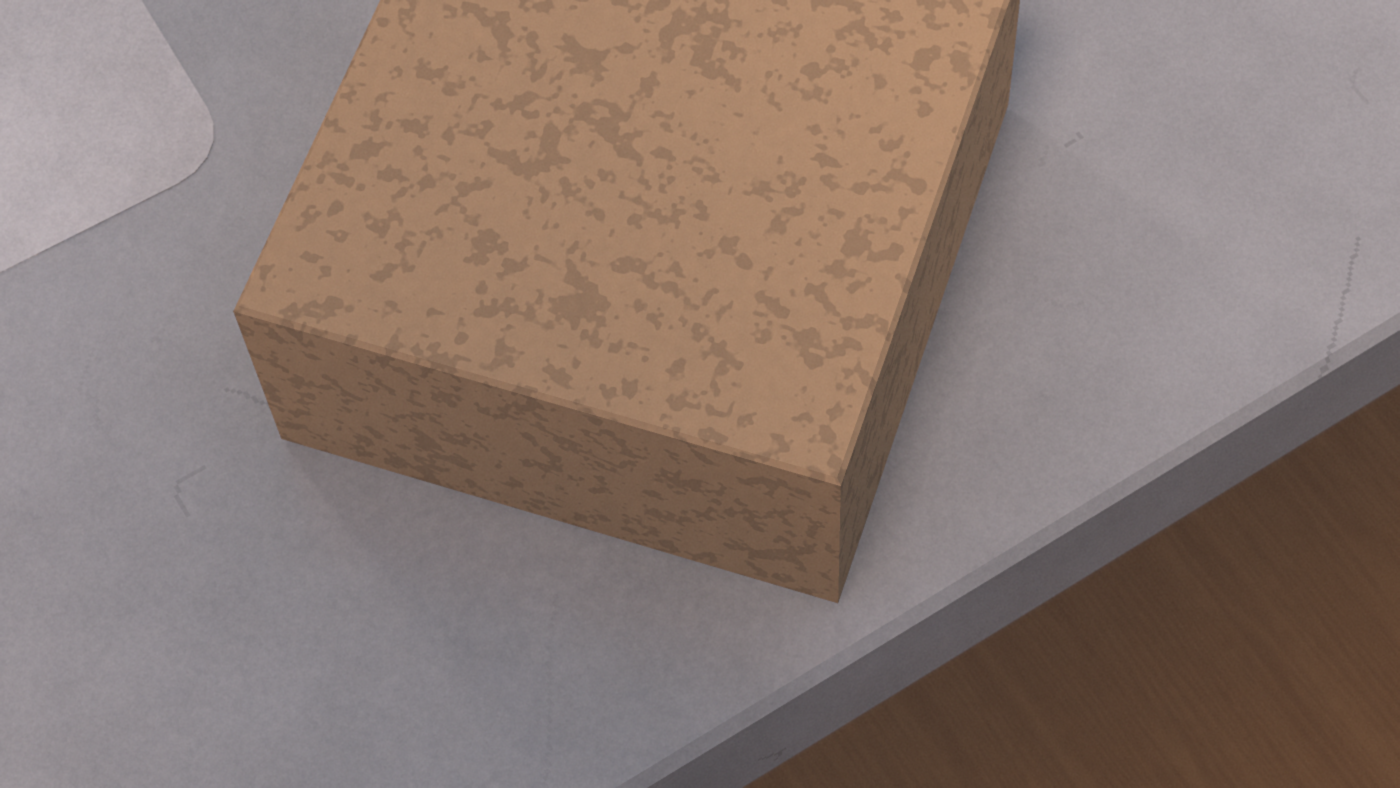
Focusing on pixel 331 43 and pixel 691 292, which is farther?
pixel 331 43

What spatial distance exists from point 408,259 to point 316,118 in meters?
0.075

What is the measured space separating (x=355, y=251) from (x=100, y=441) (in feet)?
0.217

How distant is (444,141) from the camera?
0.429 metres

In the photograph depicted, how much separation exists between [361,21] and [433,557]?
4.19 inches

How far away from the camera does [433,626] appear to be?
44.0cm

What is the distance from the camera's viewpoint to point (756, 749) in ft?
1.455

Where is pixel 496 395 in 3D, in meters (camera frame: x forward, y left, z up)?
(0.412, 0.030, 0.000)

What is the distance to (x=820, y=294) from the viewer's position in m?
0.414

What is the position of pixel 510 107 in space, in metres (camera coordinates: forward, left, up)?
(0.432, 0.030, 0.045)

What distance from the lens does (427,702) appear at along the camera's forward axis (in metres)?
0.434

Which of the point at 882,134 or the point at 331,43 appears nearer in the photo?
the point at 882,134

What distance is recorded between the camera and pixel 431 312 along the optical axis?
415mm

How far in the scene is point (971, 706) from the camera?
3.517 feet

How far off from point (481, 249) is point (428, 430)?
32 millimetres

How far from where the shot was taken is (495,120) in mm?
431

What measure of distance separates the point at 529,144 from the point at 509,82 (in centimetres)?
1.2

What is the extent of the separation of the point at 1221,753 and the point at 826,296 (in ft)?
2.255

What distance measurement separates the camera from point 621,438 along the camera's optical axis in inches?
16.18

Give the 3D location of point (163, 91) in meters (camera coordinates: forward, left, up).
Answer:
(0.489, 0.095, 0.053)
